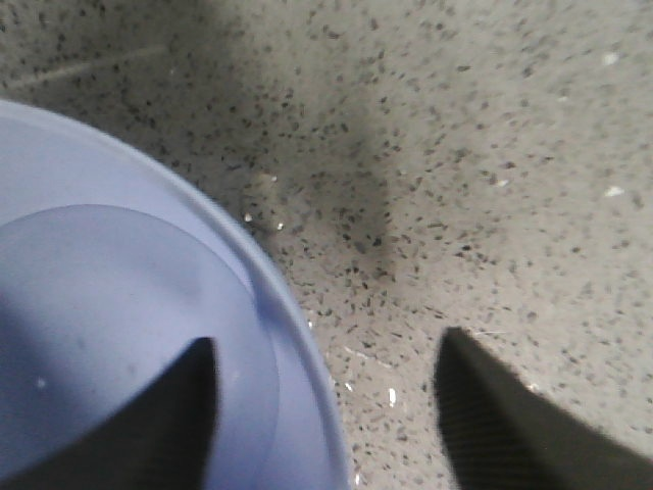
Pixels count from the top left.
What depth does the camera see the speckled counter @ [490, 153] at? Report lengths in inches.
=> Maybe 6.2 inches.
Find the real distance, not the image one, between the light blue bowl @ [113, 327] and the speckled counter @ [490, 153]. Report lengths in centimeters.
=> I'd say 12.9 centimeters.
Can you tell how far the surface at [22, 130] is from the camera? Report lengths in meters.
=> The surface at [22, 130] sits about 0.113 meters away.
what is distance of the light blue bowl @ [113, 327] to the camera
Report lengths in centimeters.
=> About 15.4 centimeters from the camera.
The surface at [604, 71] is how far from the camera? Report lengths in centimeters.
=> Around 15.6 centimeters.
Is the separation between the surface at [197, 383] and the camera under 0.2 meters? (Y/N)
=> Y
